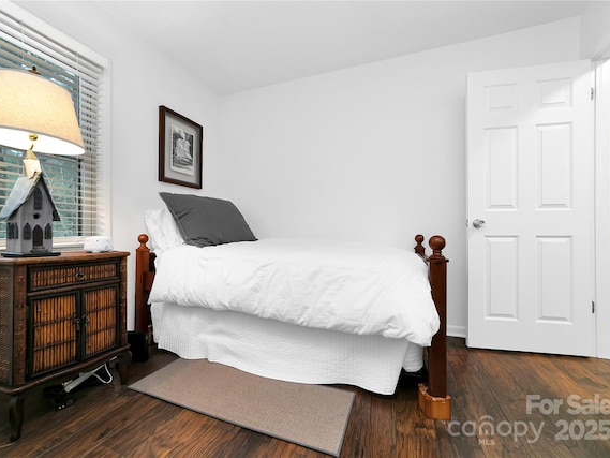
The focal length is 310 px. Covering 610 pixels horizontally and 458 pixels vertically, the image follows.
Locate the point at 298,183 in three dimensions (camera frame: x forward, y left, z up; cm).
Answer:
(315, 7, 46)

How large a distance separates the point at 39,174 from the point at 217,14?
5.44 ft

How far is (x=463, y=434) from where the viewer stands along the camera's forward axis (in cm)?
129

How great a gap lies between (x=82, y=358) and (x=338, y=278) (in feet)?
4.20

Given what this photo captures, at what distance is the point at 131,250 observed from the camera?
2280mm

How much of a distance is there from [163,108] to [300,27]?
1.30m

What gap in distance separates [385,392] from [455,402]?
347 millimetres

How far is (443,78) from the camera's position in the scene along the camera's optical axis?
2.68 m

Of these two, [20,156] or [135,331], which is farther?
[135,331]

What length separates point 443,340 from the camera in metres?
1.45

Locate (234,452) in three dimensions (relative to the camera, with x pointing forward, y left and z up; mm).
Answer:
(1148, 270, -842)

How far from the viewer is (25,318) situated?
1191mm

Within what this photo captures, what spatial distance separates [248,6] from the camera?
2126 mm

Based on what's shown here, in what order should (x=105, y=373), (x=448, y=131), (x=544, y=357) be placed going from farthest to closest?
(x=448, y=131), (x=544, y=357), (x=105, y=373)

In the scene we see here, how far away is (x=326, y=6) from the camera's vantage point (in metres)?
2.17

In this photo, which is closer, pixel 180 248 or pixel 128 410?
pixel 128 410

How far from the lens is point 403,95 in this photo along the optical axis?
9.16ft

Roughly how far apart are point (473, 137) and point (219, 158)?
2509 millimetres

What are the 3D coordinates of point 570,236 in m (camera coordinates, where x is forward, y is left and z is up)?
(2.23, -1.87, -0.05)

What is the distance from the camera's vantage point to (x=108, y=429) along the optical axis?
1252 millimetres

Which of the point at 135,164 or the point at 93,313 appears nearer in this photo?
the point at 93,313

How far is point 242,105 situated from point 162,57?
96 centimetres

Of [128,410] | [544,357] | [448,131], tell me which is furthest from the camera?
[448,131]
